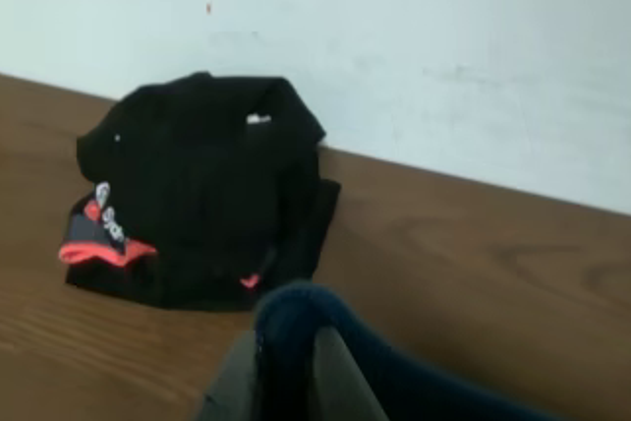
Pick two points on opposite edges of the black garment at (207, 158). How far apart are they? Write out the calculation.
Physical size: about 23.0 cm
Edge pixels: (197, 307), (214, 77)
Size in pixels = sqrt((214 - 197)^2 + (307 - 77)^2) = 231 px
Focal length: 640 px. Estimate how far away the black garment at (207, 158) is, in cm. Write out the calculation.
Depth = focal length * physical size / size in pixels = 640 * 23.0 / 231 = 63.7 cm
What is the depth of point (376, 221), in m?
0.712
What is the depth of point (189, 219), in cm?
55.0
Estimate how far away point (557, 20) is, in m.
0.607
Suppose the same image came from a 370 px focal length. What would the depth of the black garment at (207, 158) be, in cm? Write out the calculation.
Depth = focal length * physical size / size in pixels = 370 * 23.0 / 231 = 36.8 cm
